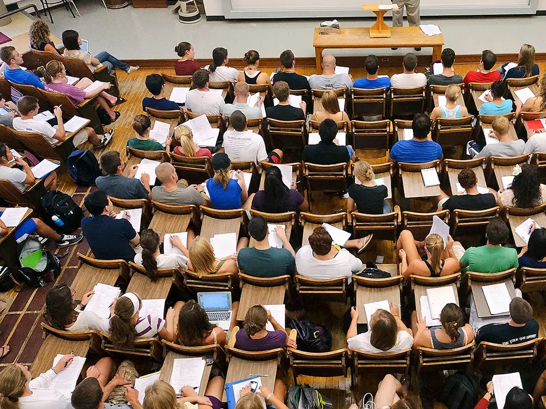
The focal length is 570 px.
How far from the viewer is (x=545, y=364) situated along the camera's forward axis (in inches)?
167

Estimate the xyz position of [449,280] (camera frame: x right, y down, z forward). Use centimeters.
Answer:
(148, 64, 455)

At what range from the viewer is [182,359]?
14.3ft

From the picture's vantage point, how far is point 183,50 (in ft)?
26.4

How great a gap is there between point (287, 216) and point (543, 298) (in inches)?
106

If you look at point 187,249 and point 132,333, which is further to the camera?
point 187,249

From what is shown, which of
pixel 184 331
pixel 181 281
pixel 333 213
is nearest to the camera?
pixel 184 331

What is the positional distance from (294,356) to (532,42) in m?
7.85

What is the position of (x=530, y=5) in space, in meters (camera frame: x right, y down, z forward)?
(4.79, -3.71, 10.08)

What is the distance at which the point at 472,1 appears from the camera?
10.2 m

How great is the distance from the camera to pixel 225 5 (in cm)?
1079

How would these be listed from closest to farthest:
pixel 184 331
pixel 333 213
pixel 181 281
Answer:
1. pixel 184 331
2. pixel 181 281
3. pixel 333 213

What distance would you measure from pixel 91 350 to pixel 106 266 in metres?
0.73

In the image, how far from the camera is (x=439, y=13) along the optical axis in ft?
33.9

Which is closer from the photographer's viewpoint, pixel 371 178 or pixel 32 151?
pixel 371 178

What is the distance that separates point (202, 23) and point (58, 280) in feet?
20.9

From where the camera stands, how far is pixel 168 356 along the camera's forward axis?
4.40 metres

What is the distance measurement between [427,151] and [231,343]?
9.34 feet

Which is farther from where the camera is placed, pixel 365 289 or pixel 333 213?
pixel 333 213

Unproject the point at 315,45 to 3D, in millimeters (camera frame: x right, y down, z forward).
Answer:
(694, -2381, 8699)

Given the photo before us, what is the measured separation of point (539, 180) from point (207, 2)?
7592 millimetres

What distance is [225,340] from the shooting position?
4.57 metres

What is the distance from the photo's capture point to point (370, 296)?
15.3ft
